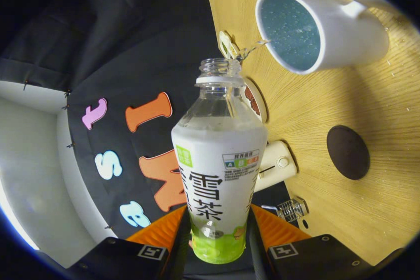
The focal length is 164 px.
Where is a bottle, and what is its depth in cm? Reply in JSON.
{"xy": [218, 161], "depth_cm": 8.2}
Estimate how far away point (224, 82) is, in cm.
8.8
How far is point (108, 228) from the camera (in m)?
0.953
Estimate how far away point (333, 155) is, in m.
0.209
